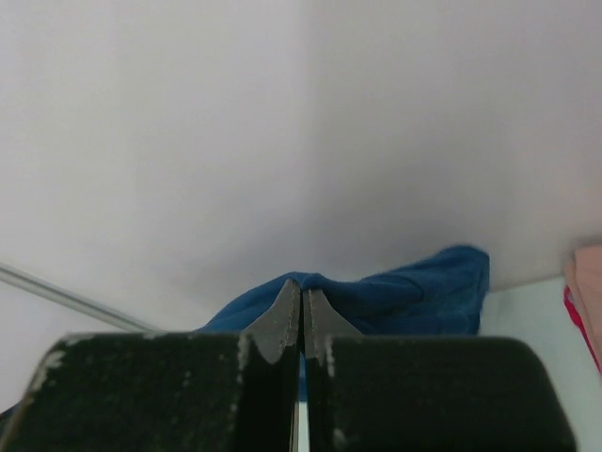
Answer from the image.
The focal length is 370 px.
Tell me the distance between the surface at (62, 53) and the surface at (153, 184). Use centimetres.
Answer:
17.9
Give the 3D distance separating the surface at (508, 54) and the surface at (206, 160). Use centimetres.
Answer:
32.1
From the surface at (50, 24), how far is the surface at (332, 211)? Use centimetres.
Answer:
34.7
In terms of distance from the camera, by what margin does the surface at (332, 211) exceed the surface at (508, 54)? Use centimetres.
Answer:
19.4
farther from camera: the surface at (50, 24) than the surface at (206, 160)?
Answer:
no
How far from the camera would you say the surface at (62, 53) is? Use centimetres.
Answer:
34.4
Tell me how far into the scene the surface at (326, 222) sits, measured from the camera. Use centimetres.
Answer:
50.6
